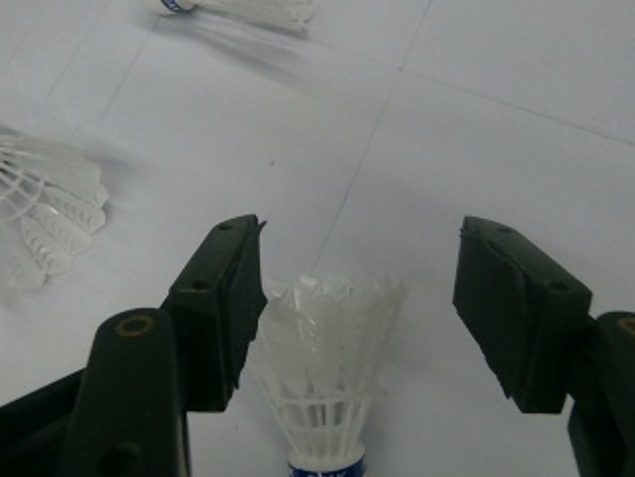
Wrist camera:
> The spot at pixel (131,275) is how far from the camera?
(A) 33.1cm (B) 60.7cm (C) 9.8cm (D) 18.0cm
D
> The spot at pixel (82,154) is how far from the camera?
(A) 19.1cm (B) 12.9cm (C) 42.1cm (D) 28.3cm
A
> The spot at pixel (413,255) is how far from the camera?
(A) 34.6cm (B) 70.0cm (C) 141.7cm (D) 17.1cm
D
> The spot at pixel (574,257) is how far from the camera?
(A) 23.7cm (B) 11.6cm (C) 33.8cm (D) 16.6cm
D
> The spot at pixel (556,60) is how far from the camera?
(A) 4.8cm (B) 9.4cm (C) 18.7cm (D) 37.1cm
C
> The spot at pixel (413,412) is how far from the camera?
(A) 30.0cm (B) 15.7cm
B
